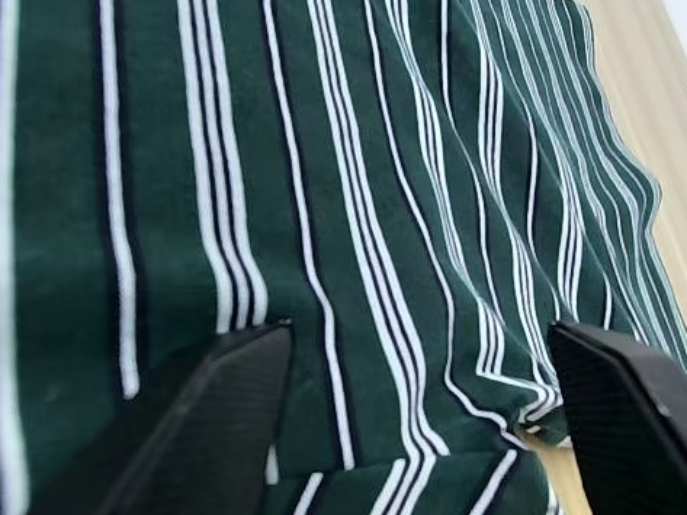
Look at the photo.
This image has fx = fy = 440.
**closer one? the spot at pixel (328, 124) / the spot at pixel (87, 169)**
the spot at pixel (87, 169)

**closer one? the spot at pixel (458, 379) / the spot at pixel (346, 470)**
the spot at pixel (346, 470)

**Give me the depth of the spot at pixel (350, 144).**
around 13.5 centimeters

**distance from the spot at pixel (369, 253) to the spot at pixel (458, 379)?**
around 4.5 centimeters

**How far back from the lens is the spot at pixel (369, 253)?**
around 12.5 centimeters

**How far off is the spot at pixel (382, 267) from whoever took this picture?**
around 12.6 centimeters

